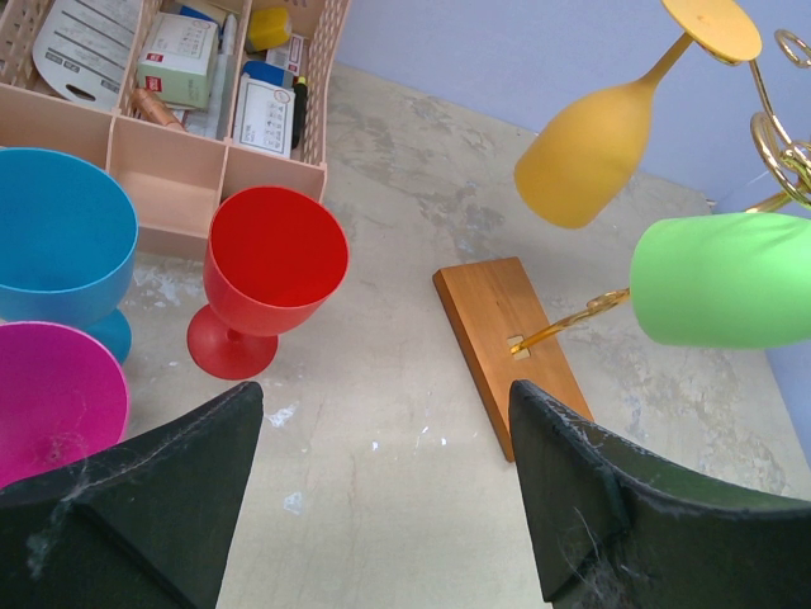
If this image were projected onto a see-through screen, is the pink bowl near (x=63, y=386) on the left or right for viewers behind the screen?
Right.

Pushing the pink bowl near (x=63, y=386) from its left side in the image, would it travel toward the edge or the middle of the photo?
The middle.

